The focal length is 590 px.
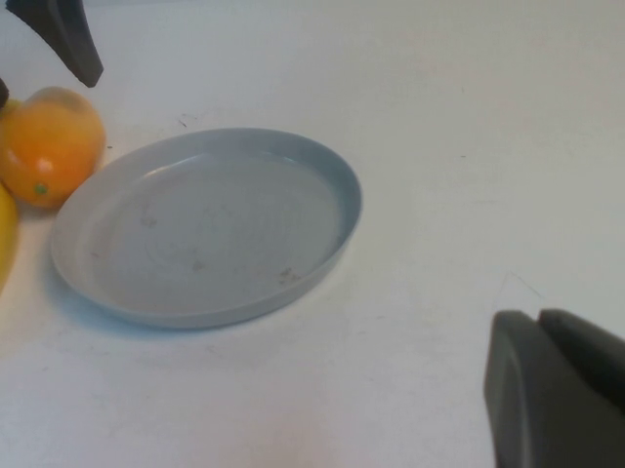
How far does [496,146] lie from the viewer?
0.436m

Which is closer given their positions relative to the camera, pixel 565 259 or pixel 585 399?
pixel 585 399

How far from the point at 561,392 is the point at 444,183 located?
33.5cm

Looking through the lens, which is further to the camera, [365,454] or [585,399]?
[365,454]

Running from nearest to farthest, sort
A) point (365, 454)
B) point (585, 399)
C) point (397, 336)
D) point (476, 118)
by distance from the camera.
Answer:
1. point (585, 399)
2. point (365, 454)
3. point (397, 336)
4. point (476, 118)

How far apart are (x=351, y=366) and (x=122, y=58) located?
1.518 ft

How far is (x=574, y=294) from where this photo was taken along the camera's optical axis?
323mm

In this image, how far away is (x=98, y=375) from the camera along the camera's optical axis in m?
0.310

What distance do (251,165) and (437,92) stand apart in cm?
18.0

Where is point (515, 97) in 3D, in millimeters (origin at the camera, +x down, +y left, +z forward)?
(-123, -167, 489)

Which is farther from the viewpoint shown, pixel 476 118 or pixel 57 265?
pixel 476 118

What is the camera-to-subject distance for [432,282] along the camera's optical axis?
1.111ft

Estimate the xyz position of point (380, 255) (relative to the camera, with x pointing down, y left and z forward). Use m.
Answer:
(0.006, -0.042, 0.359)

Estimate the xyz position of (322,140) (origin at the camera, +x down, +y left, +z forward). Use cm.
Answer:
(-8.3, -0.9, 46.4)

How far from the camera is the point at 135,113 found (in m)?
0.524

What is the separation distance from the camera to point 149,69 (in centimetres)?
59.2

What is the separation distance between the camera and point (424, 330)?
0.313 m

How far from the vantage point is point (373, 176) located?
422 mm

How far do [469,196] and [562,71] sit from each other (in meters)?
0.200

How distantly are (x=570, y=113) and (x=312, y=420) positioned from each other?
32.9 centimetres

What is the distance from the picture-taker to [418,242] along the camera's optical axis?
0.366 meters

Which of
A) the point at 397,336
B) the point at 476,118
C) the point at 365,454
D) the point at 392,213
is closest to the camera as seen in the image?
the point at 365,454

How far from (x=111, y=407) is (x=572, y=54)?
484mm
